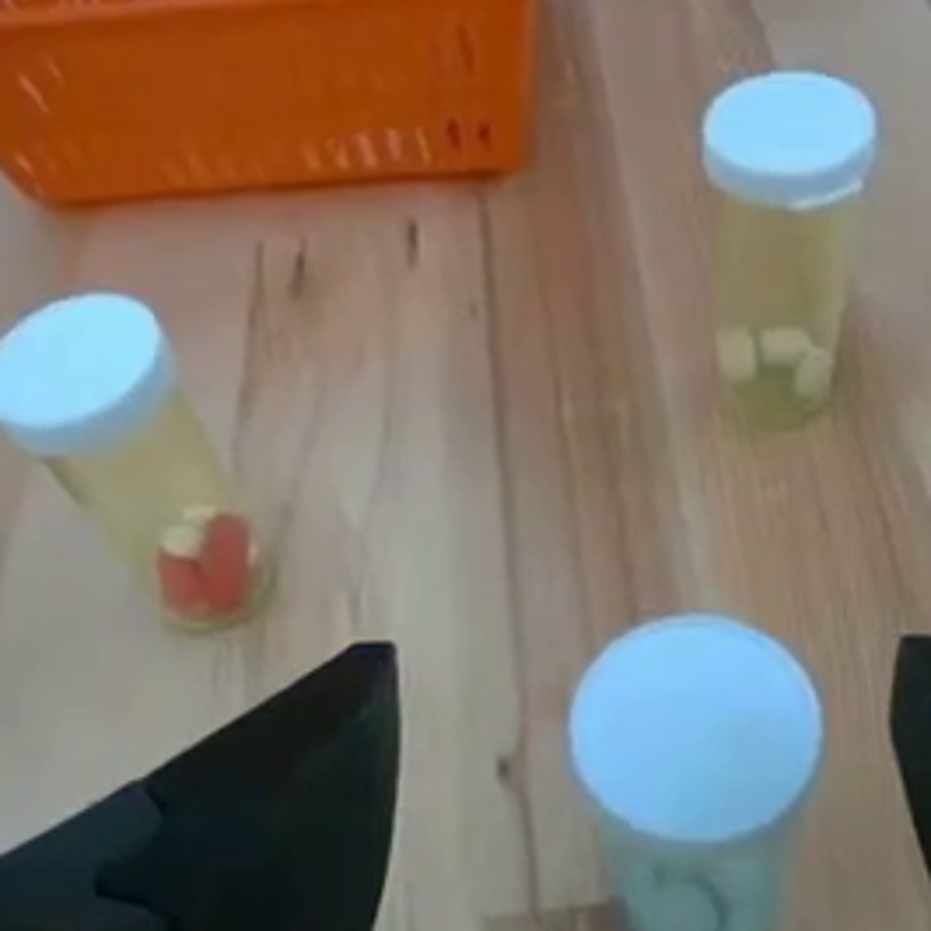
Operator: To place the white cap located at x=698, y=726 at the orange basket located at x=246, y=68, would a person move it down or up in the picture?
Robot: Up
Operator: Which way does the orange basket located at x=246, y=68 need to move relative to the camera to reach the white cap located at x=698, y=726, farther or closer?
Robot: Closer
Operator: which way does the white cap located at x=698, y=726 need to move to get to the orange basket located at x=246, y=68? left or right?
Robot: Left
Operator: Is the width of the white cap located at x=698, y=726 larger than 0.06 metres? Write 1 for yes and 0 for no.
Robot: 0
